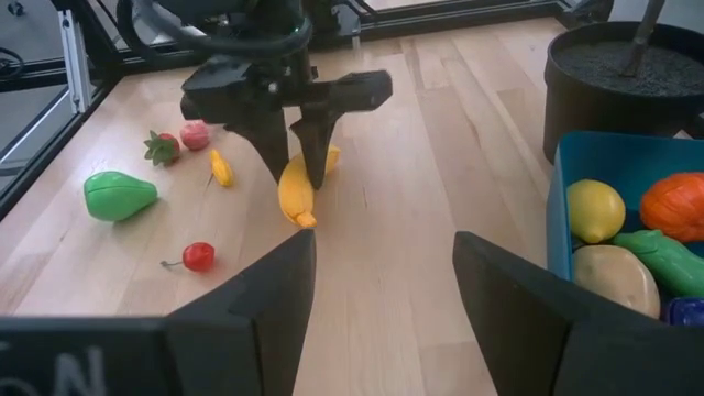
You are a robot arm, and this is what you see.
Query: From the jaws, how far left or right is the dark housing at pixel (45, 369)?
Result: left: 4.1 centimeters
